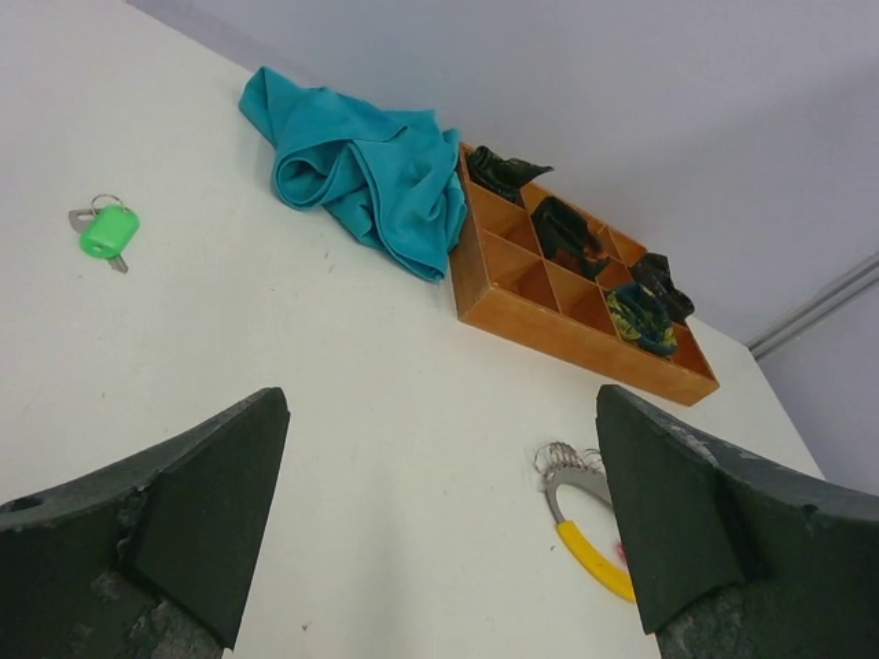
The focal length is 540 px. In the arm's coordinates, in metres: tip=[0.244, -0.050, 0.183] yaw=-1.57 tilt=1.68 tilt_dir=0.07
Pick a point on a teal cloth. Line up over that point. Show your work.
Teal cloth: pixel (367, 164)
Going straight down, the gripper lands at: (234, 601)
Gap right in the image ≈ -0.002 m
Gap up in the image ≈ 0.332 m
Image right, in the arm's axes = (cos(yaw), sin(yaw)) = (cos(-1.57), sin(-1.57)) = (0.001, -1.000)
Image up, in the arm's axes = (-sin(yaw), cos(yaw)) = (1.000, 0.001)
Move = gap right * image right + gap up * image up = -0.002 * (0.001, -1.000) + 0.332 * (1.000, 0.001) = (0.332, 0.002) m
Goal = tip + move = (0.244, -0.050) + (0.332, 0.002) = (0.576, -0.048) m
Length of the move = sqrt(0.332^2 + 0.002^2) = 0.332 m
Lined up before the move (within 0.02 m)? 0.332 >= 0.02, so no
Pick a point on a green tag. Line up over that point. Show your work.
Green tag: pixel (114, 225)
Going straight down, the gripper lands at: (234, 601)
Gap right in the image ≈ -0.137 m
Gap up in the image ≈ 0.197 m
Image right, in the arm's axes = (cos(yaw), sin(yaw)) = (cos(-1.57), sin(-1.57)) = (0.001, -1.000)
Image up, in the arm's axes = (-sin(yaw), cos(yaw)) = (1.000, 0.001)
Move = gap right * image right + gap up * image up = -0.137 * (0.001, -1.000) + 0.197 * (1.000, 0.001) = (0.197, 0.137) m
Goal = tip + move = (0.244, -0.050) + (0.197, 0.137) = (0.441, 0.087) m
Length of the move = sqrt(0.197^2 + 0.137^2) = 0.240 m
Lined up before the move (within 0.02 m)? 0.240 >= 0.02, so no
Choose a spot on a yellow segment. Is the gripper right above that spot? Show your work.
Yellow segment: pixel (618, 582)
Going straight down, the gripper lands at: (234, 601)
Gap right in the image ≈ 0.269 m
Gap up in the image ≈ 0.063 m
Image right, in the arm's axes = (cos(yaw), sin(yaw)) = (cos(-1.57), sin(-1.57)) = (0.001, -1.000)
Image up, in the arm's axes = (-sin(yaw), cos(yaw)) = (1.000, 0.001)
Move = gap right * image right + gap up * image up = 0.269 * (0.001, -1.000) + 0.063 * (1.000, 0.001) = (0.063, -0.269) m
Goal = tip + move = (0.244, -0.050) + (0.063, -0.269) = (0.307, -0.319) m
Length of the move = sqrt(0.063^2 + (-0.269)^2) = 0.276 m
Lined up (within 0.02 m)? 0.276 >= 0.02, so no
